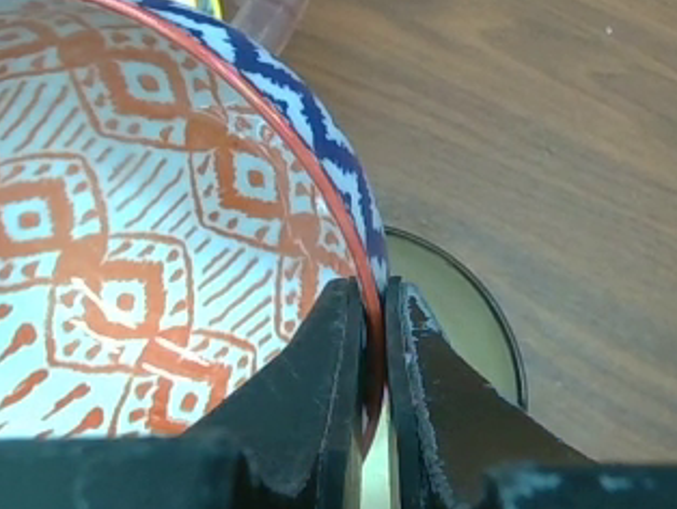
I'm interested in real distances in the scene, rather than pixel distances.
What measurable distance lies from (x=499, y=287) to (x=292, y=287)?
0.675 ft

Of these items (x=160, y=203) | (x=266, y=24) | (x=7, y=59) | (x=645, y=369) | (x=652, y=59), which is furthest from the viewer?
(x=652, y=59)

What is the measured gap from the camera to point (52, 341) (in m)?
0.192

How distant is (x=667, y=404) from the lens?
1.191 ft

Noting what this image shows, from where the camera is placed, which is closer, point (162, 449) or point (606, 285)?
point (162, 449)

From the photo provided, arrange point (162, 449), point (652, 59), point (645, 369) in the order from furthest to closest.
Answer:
point (652, 59) > point (645, 369) > point (162, 449)

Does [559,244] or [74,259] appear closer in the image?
[74,259]

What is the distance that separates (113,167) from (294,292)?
4.7 cm

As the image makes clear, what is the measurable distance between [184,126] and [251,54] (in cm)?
4.4

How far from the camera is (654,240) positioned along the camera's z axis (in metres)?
0.375

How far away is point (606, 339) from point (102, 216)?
25.1 centimetres

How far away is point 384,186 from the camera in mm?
384

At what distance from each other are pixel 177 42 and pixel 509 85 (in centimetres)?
28.5

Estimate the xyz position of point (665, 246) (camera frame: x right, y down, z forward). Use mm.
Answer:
(147, -3, 374)

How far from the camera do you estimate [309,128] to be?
0.424 ft

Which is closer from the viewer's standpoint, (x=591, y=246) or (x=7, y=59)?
(x=7, y=59)

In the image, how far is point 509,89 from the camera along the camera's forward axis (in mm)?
389

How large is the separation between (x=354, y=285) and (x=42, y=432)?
3.46 inches

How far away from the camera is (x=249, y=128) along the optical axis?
0.560 ft

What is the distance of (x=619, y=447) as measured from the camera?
0.361 m

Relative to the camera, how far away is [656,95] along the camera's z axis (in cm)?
38.6

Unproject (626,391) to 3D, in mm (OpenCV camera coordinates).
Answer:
(124, 59, 365)

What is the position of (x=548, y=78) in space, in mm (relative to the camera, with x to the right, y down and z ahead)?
(99, -83, 390)
